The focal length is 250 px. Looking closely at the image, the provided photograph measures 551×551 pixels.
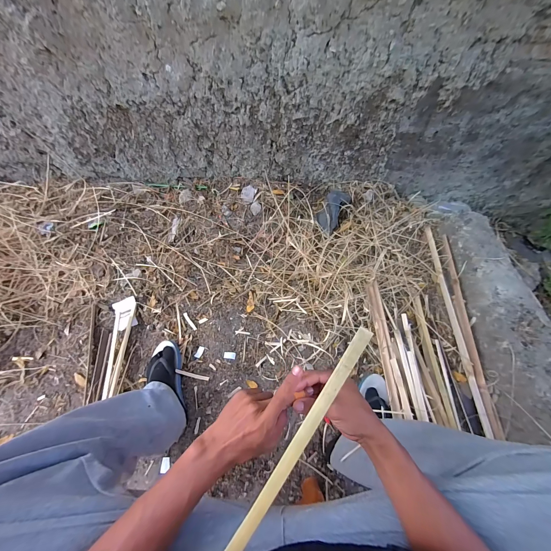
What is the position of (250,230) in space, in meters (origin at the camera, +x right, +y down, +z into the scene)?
(-0.098, -0.175, 0.985)

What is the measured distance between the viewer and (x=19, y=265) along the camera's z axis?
829mm

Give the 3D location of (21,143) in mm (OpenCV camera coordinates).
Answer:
(-879, -458, 873)

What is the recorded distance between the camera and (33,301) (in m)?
0.82

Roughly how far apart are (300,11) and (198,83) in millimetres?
330

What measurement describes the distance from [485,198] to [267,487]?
4.851 feet

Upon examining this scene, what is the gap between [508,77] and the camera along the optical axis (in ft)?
2.56

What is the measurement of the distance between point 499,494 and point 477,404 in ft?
1.44

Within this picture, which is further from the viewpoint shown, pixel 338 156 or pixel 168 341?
pixel 338 156

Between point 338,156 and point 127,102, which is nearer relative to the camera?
point 127,102

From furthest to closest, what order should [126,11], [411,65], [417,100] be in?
[417,100] > [411,65] > [126,11]

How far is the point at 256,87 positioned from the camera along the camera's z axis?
0.76 m

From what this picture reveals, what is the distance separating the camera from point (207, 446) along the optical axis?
1.093ft

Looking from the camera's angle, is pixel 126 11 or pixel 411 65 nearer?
pixel 126 11

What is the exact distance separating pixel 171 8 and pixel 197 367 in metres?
0.94

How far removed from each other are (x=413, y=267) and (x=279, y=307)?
526mm

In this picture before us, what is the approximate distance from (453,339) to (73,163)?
1.47m

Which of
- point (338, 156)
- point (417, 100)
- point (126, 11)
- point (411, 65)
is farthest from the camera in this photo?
point (338, 156)

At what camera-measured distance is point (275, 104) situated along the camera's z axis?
0.80 metres

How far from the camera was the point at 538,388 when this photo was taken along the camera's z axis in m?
0.67

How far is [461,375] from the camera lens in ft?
2.45

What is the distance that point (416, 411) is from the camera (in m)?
0.69

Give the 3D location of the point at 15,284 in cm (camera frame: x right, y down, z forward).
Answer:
(-84.1, 3.0, 81.4)
